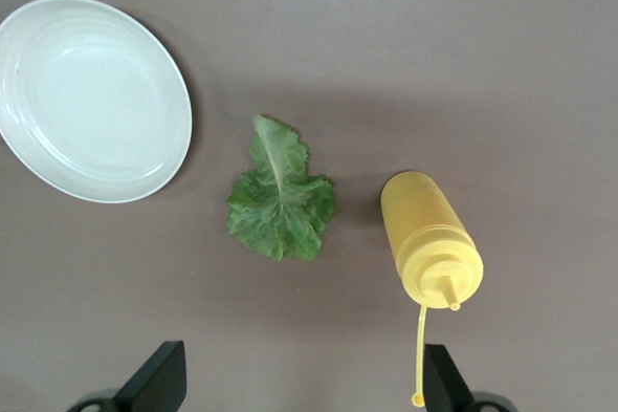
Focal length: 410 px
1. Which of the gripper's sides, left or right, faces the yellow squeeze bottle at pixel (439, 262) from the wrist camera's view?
Right.
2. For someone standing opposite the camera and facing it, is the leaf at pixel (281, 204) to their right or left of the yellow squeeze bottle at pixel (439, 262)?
Right.
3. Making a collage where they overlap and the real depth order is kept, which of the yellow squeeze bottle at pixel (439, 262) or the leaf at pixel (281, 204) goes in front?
The yellow squeeze bottle.
